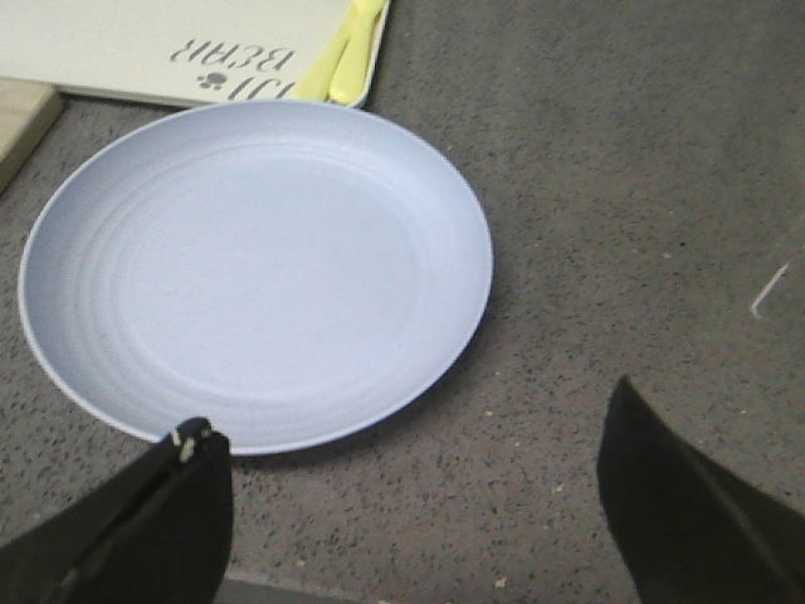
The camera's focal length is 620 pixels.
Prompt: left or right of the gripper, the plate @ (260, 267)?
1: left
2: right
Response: 1: left

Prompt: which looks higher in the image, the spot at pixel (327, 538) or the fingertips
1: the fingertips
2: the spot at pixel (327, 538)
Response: 1: the fingertips

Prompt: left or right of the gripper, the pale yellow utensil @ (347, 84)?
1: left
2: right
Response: 1: left

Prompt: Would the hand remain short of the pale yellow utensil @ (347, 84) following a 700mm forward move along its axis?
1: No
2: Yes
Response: 1: No

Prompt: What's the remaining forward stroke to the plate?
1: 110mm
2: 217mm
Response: 2: 217mm

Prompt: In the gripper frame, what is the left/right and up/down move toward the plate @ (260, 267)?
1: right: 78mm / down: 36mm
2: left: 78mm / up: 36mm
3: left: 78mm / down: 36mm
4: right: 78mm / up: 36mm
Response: 3: left: 78mm / down: 36mm

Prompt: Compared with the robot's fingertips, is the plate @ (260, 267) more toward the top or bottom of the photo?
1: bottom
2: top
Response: 2: top

